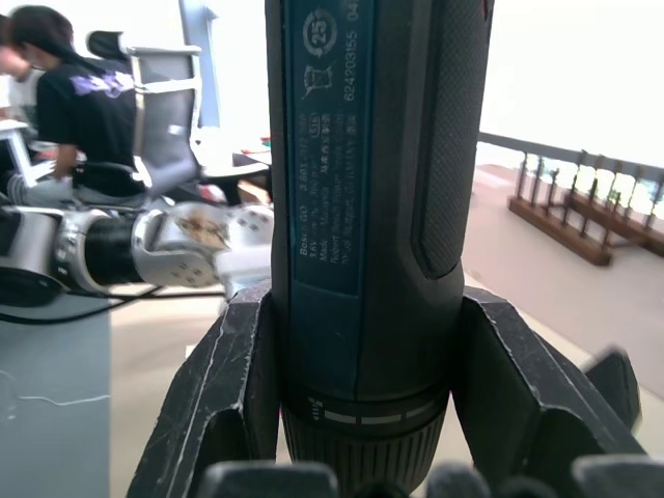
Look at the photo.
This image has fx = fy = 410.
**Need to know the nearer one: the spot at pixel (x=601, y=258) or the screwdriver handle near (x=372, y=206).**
The screwdriver handle near (x=372, y=206).

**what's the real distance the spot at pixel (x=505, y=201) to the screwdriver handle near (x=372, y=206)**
28.4 inches.

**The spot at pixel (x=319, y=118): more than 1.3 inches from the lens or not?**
Yes.

